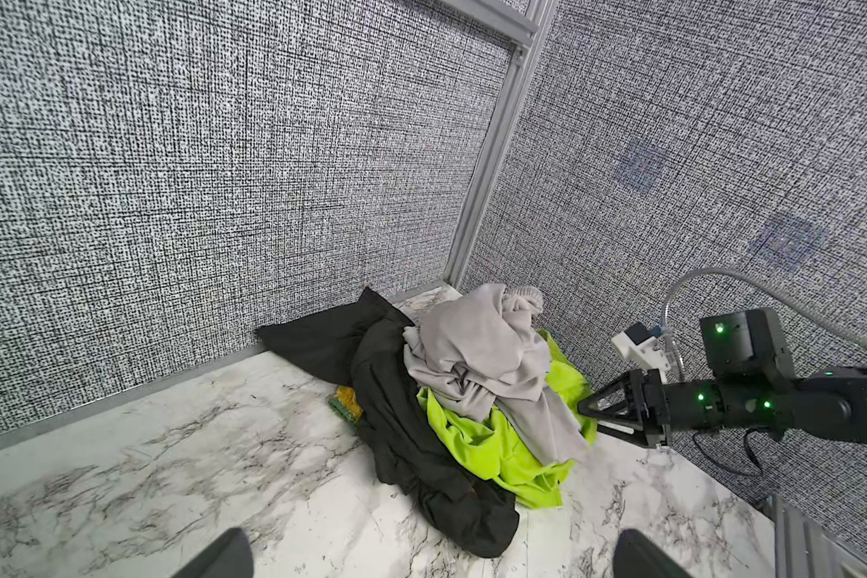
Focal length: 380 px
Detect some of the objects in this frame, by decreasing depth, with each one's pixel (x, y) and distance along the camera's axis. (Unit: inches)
1. black cloth: [359, 344]; 20.6 in
2. gray cloth: [478, 350]; 17.9 in
3. neon yellow cloth: [492, 449]; 17.1 in

